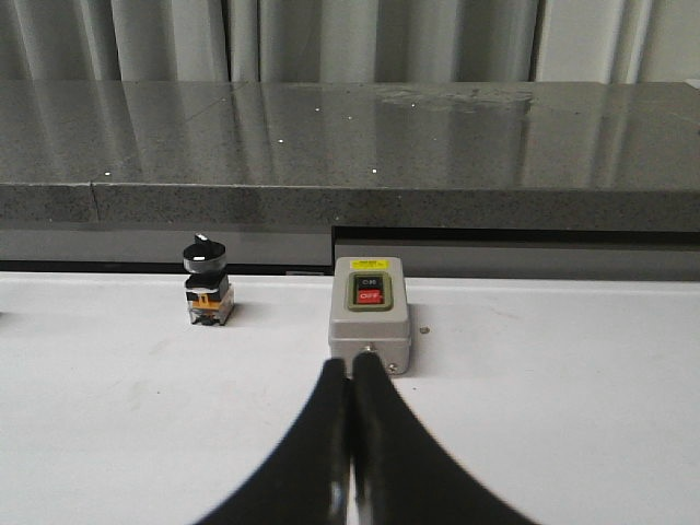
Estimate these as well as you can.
What's the z-distance of the point at (x=597, y=85) from the camera?
A) 82.1 inches
B) 173.9 inches
C) 38.7 inches
-> C
What is the depth value of the point at (x=304, y=370)?
A) 23.7 inches
B) 16.0 inches
-> B
distance camera the point at (x=386, y=489)
A) 3.9 inches
B) 5.6 inches
C) 2.6 inches
-> C
Which has the larger distance to the camera, the point at (x=619, y=358) or the point at (x=585, y=70)?
A) the point at (x=619, y=358)
B) the point at (x=585, y=70)
-> B
For the log: distance between the point at (x=597, y=85) and the point at (x=304, y=370)?
A) 69.3 inches
B) 33.4 inches
-> B
